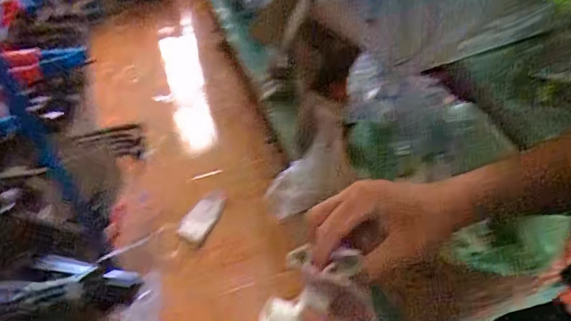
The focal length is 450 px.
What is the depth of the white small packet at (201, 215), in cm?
124.3
